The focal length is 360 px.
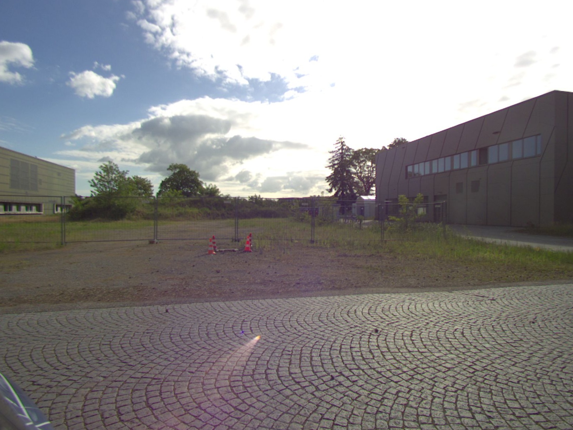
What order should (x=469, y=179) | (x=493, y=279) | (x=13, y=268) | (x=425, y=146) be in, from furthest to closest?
(x=425, y=146)
(x=469, y=179)
(x=13, y=268)
(x=493, y=279)

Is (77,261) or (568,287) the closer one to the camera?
(568,287)

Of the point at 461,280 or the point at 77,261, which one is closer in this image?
the point at 461,280

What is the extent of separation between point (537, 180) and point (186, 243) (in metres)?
26.3

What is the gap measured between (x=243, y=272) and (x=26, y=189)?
65.2 m

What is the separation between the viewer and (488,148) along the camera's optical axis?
110 ft

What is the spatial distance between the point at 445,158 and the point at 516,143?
8.66 meters

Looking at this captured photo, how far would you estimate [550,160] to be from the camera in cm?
2597

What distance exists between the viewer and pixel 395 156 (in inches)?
1914

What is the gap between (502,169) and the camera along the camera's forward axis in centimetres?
3057

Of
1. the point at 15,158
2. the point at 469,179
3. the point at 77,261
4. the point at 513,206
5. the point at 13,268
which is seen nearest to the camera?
the point at 13,268

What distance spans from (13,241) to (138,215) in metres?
38.0

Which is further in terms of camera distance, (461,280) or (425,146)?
(425,146)

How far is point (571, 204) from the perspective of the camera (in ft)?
85.1

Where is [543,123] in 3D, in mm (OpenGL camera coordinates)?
(19523, 6702, -26636)

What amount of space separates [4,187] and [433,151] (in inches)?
2320

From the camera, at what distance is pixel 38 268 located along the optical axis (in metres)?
9.62

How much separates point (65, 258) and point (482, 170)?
110 ft

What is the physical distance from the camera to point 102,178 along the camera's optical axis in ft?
167

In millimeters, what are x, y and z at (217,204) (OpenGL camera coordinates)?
(-13364, 2047, -70905)

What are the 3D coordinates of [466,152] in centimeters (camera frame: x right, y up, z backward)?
(1783, 599, -3509)

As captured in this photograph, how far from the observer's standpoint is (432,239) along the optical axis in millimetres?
17439

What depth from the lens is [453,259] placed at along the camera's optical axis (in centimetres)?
1135
